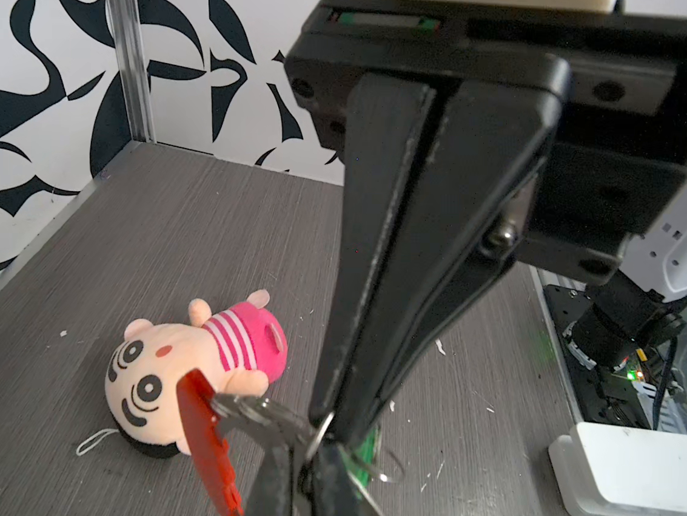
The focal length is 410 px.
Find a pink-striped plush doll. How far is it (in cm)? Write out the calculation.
Pixel: (233, 345)
Edge pixels: (109, 405), (286, 344)
Apparent span = sqrt((286 - 109)^2 + (405 - 344)^2) = 187 px
Actual span: about 17.5 cm
Distance from the camera = focal length * actual span / apparent span = 410 * 17.5 / 187 = 38.4 cm
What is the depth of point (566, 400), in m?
0.488
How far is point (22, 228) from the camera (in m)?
0.582
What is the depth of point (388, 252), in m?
0.091
